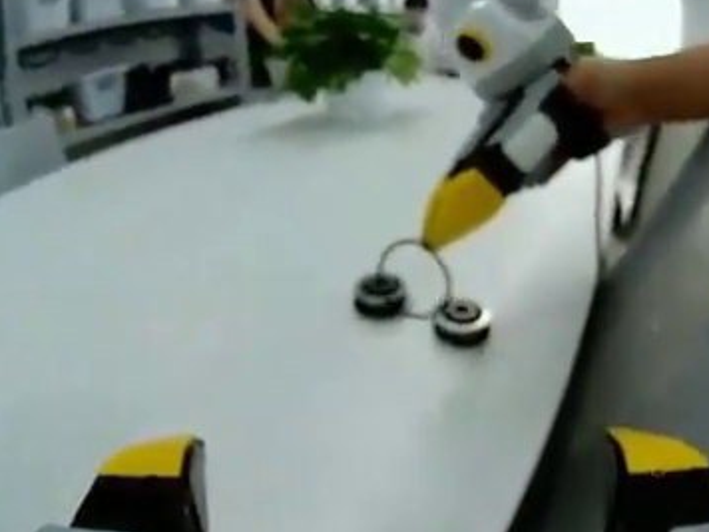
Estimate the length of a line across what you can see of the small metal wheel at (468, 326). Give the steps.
Real span ≈ 3.8 cm
Edge pixels: (438, 311), (486, 335)
Span in the image = √((486 − 438)² + (335 − 311)²) = 54 px
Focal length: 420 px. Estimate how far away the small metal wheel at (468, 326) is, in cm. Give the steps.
Distance from the camera = focal length × real span ÷ span in the image = 420 × 3.8 ÷ 54 = 29.6 cm
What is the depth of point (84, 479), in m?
0.177
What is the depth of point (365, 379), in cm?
26.9
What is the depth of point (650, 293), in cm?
28.3
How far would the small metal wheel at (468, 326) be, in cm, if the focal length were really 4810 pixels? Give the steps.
Distance from the camera = focal length × real span ÷ span in the image = 4810 × 3.8 ÷ 54 = 338.5 cm
